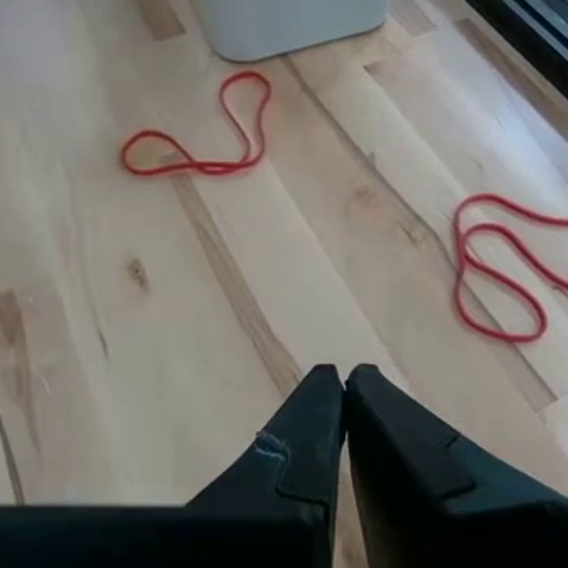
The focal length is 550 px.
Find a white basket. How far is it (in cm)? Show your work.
Pixel: (255, 27)
Endpoints: (206, 31), (366, 31)
Size in the image = 366 - 206 = 160 px
Real size ≈ 10.4 cm
Distance from the camera = focal length × real size / size in the image = 550 × 10.4 / 160 = 35.8 cm
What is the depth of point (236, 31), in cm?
33.2
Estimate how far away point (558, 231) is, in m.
0.289
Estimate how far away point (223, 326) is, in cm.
26.8
